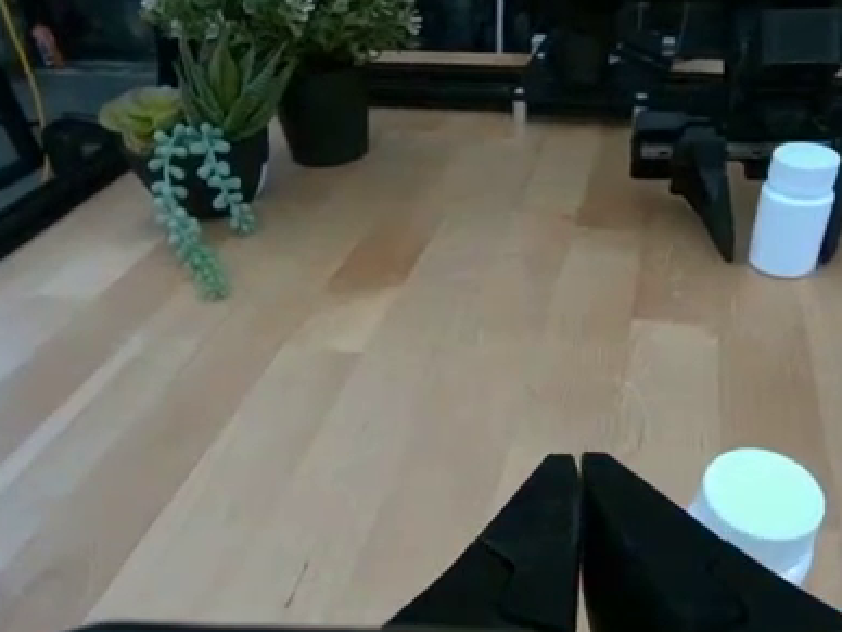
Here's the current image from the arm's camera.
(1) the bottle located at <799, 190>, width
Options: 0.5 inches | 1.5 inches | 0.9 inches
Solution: 1.5 inches
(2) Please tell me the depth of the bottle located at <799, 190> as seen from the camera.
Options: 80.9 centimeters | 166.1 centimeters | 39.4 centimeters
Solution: 39.4 centimeters
